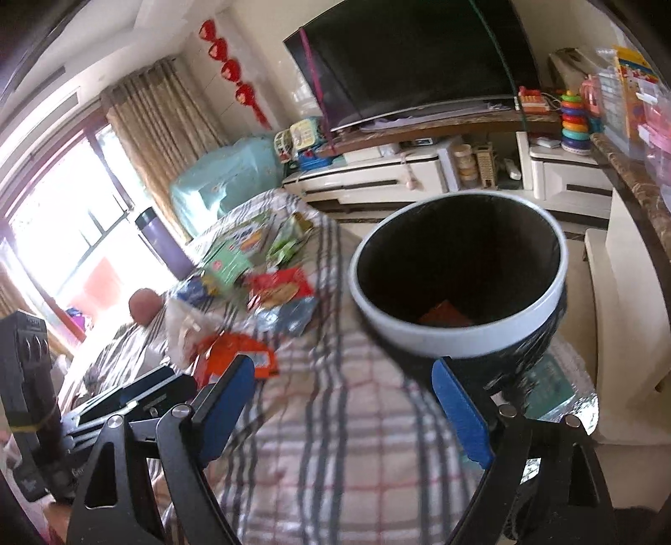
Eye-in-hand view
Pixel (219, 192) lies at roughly 1600 millimetres from the camera.
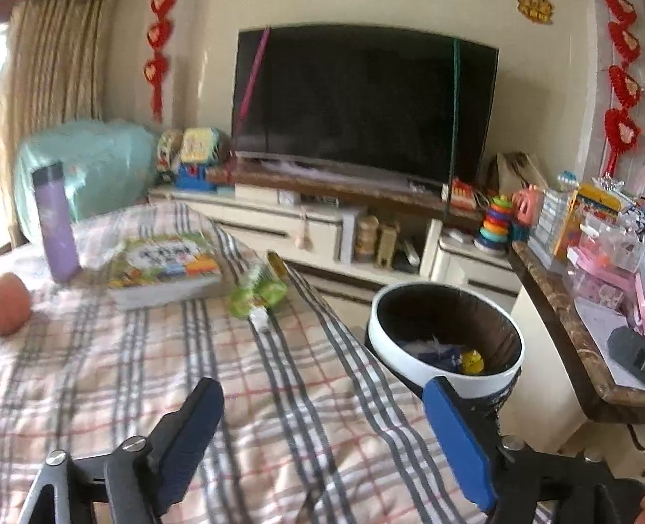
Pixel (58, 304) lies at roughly 318 millimetres from the camera.
